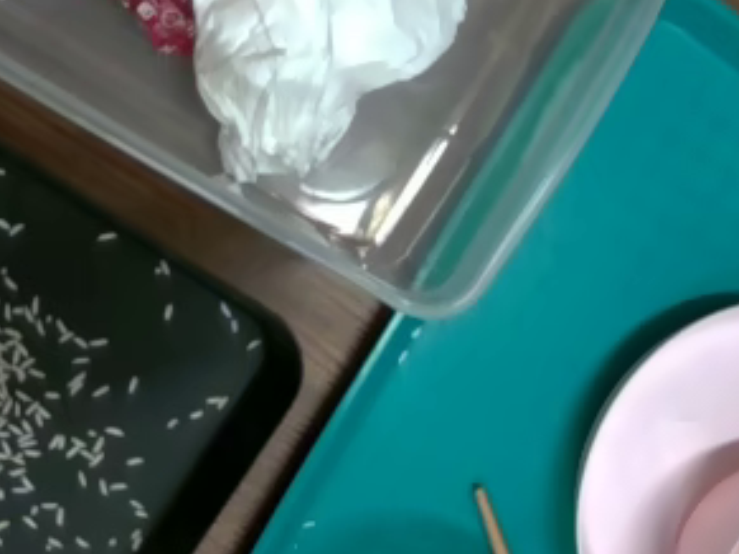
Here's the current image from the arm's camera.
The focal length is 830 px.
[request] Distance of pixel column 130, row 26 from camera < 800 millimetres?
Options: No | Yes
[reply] Yes
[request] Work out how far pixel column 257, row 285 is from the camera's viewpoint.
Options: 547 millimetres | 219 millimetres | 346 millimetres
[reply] 346 millimetres
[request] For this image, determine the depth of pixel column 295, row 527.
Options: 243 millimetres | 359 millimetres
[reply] 359 millimetres
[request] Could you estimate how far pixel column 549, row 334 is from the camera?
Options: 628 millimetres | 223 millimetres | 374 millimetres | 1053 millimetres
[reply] 374 millimetres
